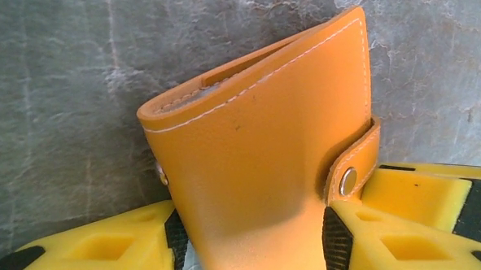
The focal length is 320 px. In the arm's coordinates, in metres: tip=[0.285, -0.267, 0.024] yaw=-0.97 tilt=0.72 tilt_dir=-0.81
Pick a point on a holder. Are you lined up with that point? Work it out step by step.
Holder: at (272, 145)
Spot straight below the gripper: (255, 215)
Error right in the picture ≈ 0.002 m
Error up in the picture ≈ 0.024 m
Picture right, in the arm's axes = (cos(yaw), sin(yaw)) = (cos(-0.97), sin(-0.97)) = (0.565, -0.825)
Picture up, in the arm's axes = (-sin(yaw), cos(yaw)) = (0.825, 0.565)
Move = error right × picture right + error up × picture up = 0.002 × (0.565, -0.825) + 0.024 × (0.825, 0.565) = (0.021, 0.012) m
Target = tip + move = (0.285, -0.267) + (0.021, 0.012) = (0.306, -0.255) m
Length of the move = √(0.021² + 0.012²) = 0.024 m
Lined up (within 0.02 m)? 0.024 ≥ 0.02, so no
